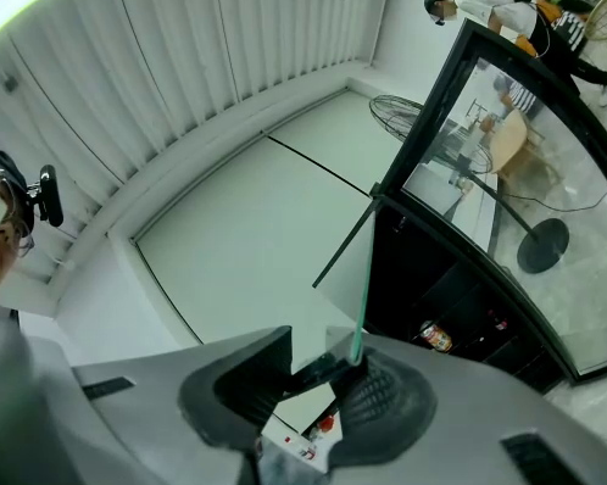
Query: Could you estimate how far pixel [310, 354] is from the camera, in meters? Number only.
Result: 1.060
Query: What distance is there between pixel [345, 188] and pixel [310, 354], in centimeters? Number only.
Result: 128.0
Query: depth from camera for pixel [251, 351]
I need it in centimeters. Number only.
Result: 7.3
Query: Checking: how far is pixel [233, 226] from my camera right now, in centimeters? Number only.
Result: 140.2
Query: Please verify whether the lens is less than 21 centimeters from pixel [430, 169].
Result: No.
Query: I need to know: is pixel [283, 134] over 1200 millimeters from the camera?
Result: Yes.
